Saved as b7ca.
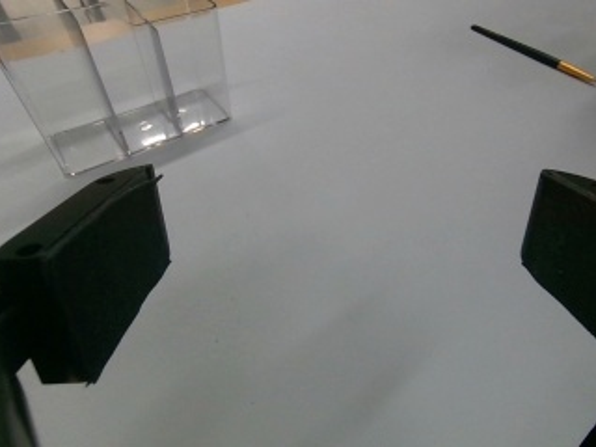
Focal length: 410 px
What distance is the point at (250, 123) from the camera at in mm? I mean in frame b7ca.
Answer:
321 millimeters.
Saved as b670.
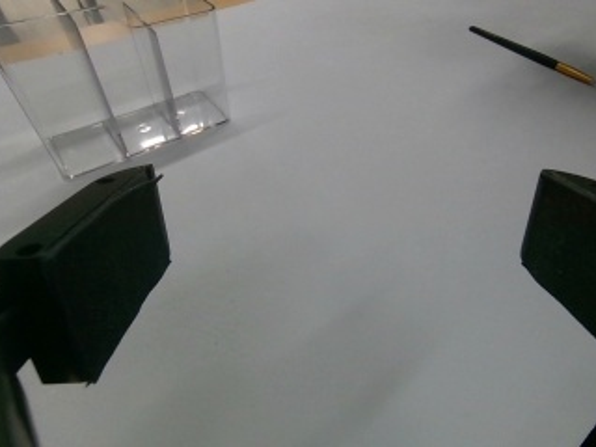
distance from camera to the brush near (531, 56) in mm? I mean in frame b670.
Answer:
395 millimeters.
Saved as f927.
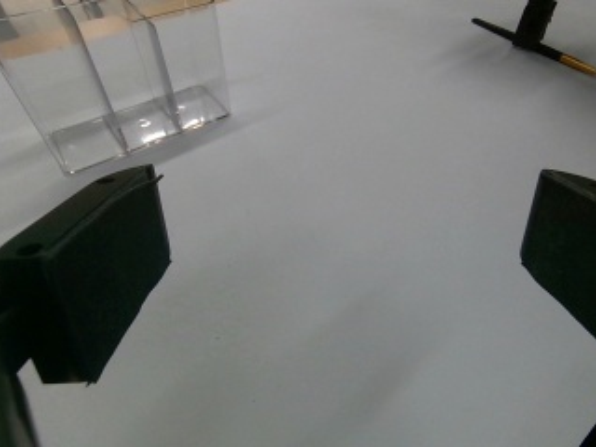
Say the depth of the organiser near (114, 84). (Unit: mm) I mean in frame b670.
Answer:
259 millimeters.
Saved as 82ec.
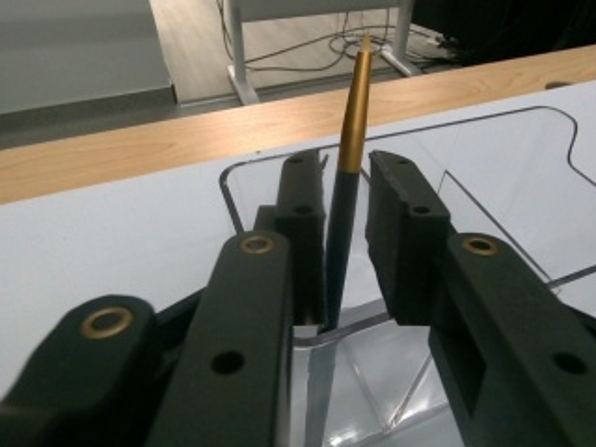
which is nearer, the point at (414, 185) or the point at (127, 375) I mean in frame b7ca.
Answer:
The point at (127, 375).
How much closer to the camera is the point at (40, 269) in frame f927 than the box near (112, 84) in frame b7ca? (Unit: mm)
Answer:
196 millimeters.
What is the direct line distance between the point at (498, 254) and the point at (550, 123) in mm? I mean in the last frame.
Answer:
102 millimeters.
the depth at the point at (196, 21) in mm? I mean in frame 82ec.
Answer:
2324 millimeters.
